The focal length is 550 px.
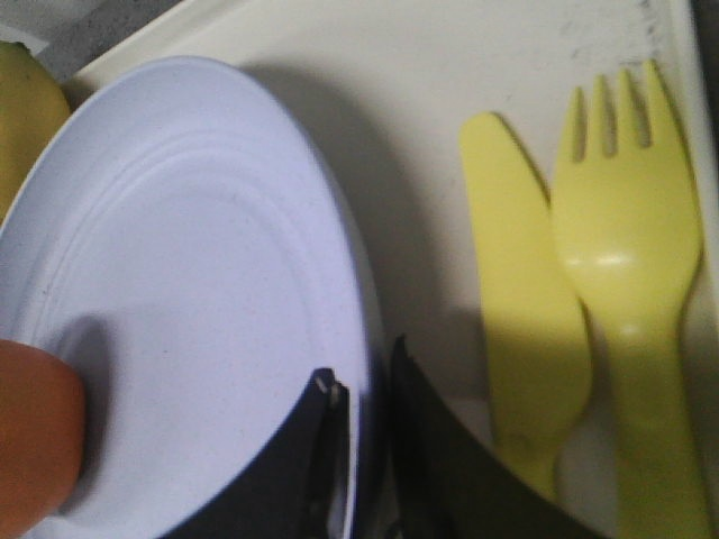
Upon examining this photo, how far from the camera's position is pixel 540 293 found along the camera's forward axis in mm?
118

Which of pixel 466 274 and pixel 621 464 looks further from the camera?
pixel 466 274

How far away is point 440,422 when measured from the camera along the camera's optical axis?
8.8 cm

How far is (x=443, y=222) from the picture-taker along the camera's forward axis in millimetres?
140

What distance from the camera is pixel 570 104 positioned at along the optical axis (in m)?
0.124

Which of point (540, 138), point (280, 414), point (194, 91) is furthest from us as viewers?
point (194, 91)

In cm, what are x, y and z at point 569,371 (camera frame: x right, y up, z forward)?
(4.3, -2.3, 11.2)

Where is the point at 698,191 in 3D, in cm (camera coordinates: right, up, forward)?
(6.2, 1.2, 10.1)

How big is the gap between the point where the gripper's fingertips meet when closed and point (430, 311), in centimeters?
3.2

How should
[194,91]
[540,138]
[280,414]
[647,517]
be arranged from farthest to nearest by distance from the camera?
[194,91], [280,414], [540,138], [647,517]

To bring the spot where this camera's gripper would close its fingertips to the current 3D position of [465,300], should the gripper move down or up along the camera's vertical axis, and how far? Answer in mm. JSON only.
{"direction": "up", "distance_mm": 21}

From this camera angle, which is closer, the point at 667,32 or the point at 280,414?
the point at 667,32

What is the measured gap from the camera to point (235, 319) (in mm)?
169

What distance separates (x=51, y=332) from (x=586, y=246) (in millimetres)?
215

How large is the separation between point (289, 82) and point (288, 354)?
9.3 cm

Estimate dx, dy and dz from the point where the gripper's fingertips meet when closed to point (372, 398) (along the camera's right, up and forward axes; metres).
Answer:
(0.000, 0.005, -0.010)

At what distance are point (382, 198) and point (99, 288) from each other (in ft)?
0.424

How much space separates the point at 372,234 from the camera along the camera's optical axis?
0.503ft

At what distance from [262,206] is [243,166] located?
16 millimetres

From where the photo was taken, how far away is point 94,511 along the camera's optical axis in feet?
0.628

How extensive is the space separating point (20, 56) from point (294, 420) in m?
0.238

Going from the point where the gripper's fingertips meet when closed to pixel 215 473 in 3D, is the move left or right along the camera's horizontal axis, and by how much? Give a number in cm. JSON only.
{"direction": "left", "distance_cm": 4.4}

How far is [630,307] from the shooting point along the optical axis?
0.106m

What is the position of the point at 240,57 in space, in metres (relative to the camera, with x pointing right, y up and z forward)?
(-0.043, 0.075, 0.209)

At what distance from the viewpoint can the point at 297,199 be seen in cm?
15.4

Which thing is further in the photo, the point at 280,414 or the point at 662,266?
the point at 280,414

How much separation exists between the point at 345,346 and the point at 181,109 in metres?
0.104
